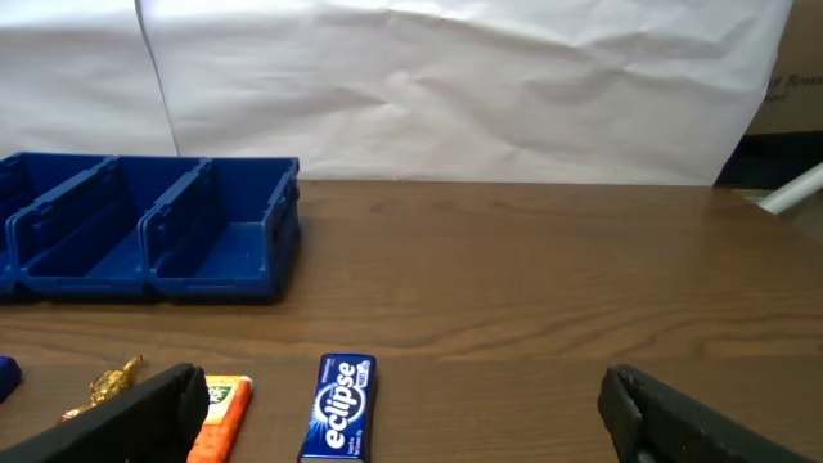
- how far from the blue tray located at (221, 229) are the gripper tips right now
a) 89 cm b) 43 cm
- b)
- how far forward must the claw go to be level with the gold candy
a) 7 cm b) 21 cm c) 12 cm
- c)
- Lateral shift needed to align the end effector with the gold candy?
a) 20 cm left b) 20 cm right
- a)
- how much do i slide the jaws over and up or down so they're lined up on the blue pack located at (338, 435)
a) 4 cm right and 14 cm up b) 4 cm left and 14 cm down c) 4 cm left and 14 cm up d) 4 cm right and 14 cm down
- b)
- How far vertically does the gold candy sit from the gripper's forward line, in the gripper's own frame?
a) 15 cm up b) 15 cm down
- b)
- Is the blue pack located at (338, 435) still farther away than 5 cm along the line the tool tip is pointing?
a) Yes b) No
- a)
